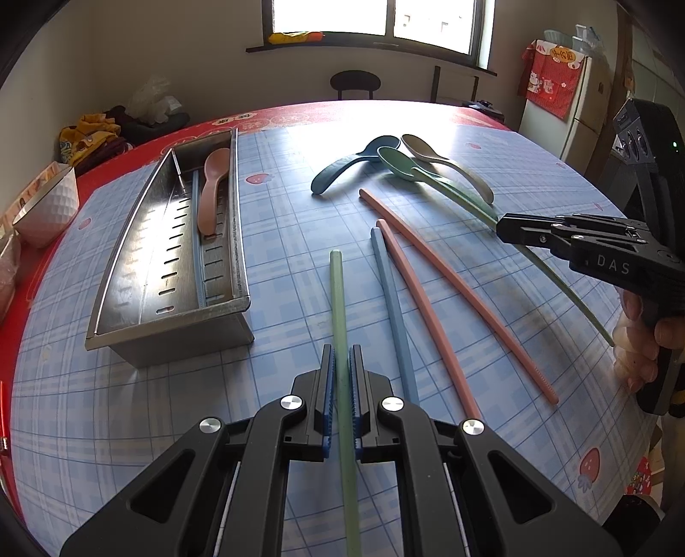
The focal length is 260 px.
The picture puts the pink spoon located at (212, 189) at a depth of 20.5 centimeters.
The distance separating the green chopstick located at (338, 296) and the dark blue spoon located at (340, 166) is roughly 14.0 centimeters.
The range from the camera to the spot at pixel (433, 432) is 6.4 centimeters.
The 3D distance between the spot at pixel (298, 297) and the pink spoon located at (212, 189) comes to 13.8 centimeters.
The z-distance from the camera to the chair located at (355, 82) is 99.1 centimeters.
The camera depth at the steel tray located at (238, 223) is 13.8 centimeters.
The estimated depth of the blue chopstick located at (198, 240) from the camera is 18.4 centimeters.
Between the dark blue spoon located at (340, 166) and the green chopstick located at (338, 296), the more distant from the lens is the dark blue spoon.
